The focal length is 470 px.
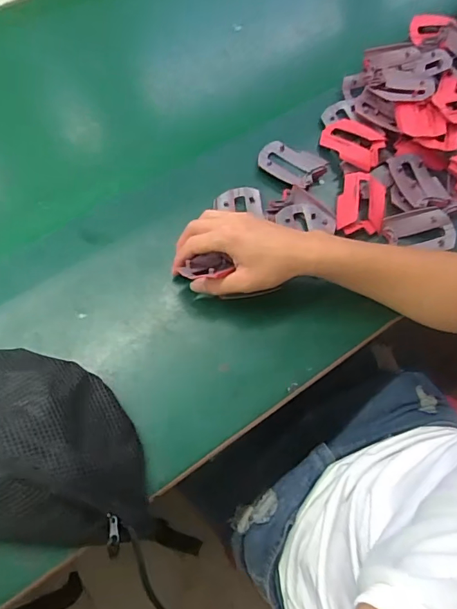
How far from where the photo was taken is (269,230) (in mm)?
456

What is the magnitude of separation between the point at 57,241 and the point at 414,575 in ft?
1.503

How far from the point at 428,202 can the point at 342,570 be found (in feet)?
1.343

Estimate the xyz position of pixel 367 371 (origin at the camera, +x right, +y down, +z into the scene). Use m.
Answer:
(0.177, 0.086, 0.596)

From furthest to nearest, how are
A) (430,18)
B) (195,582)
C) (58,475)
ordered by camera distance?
1. (195,582)
2. (430,18)
3. (58,475)

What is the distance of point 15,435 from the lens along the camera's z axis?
1.229ft

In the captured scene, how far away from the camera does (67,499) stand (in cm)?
36.6

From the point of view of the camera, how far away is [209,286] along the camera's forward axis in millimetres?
472

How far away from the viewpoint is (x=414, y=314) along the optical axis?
488 mm

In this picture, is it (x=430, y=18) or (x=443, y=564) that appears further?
(x=430, y=18)

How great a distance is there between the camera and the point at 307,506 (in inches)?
20.02

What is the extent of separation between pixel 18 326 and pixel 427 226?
463mm

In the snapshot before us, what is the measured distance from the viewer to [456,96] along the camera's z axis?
1.975 feet

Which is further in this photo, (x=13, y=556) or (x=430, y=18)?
(x=430, y=18)

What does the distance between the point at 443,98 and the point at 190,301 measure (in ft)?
1.326

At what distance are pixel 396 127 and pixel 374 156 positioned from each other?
6.8cm

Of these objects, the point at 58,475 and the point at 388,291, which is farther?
the point at 388,291

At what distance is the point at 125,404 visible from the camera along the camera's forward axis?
0.463 m

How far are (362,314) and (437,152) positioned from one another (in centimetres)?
22.9

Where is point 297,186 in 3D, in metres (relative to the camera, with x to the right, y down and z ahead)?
(0.080, -0.139, 0.549)

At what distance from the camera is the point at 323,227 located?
54.6cm

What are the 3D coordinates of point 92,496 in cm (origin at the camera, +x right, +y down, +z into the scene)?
(-11.1, 15.7, 38.1)

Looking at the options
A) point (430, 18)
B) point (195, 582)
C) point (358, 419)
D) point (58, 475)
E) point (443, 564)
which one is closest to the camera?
point (443, 564)
